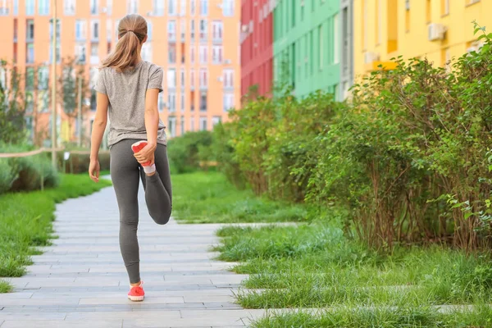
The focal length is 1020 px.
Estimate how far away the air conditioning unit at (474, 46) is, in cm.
1943.8
